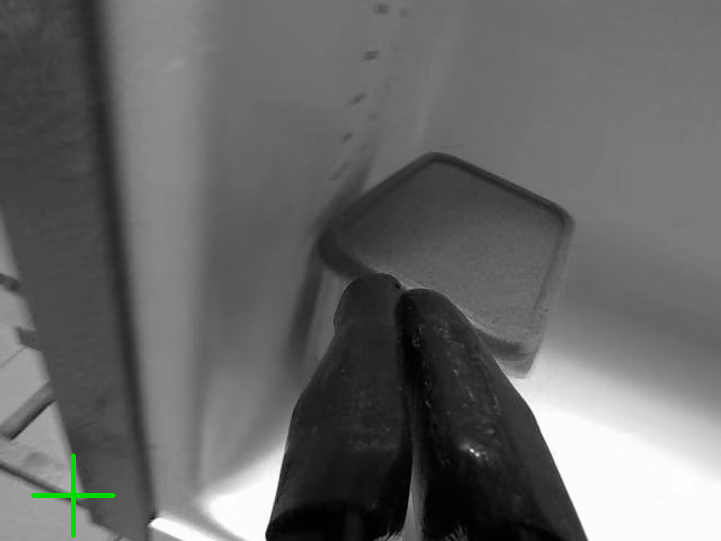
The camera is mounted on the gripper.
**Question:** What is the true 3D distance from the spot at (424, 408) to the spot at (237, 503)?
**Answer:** 109 millimeters.

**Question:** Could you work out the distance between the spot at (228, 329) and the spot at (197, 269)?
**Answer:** 23 millimeters.

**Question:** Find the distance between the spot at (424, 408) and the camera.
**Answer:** 64 millimeters.

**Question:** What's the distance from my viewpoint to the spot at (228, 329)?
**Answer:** 107 millimeters.

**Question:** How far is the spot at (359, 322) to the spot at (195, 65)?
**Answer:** 48 millimeters.

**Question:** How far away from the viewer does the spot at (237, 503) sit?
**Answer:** 144 millimeters.

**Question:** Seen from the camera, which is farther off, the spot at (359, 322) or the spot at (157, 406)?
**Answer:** The spot at (157, 406).

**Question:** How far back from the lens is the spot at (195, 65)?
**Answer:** 70 millimeters.

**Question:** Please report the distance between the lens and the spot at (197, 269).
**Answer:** 89 millimeters.

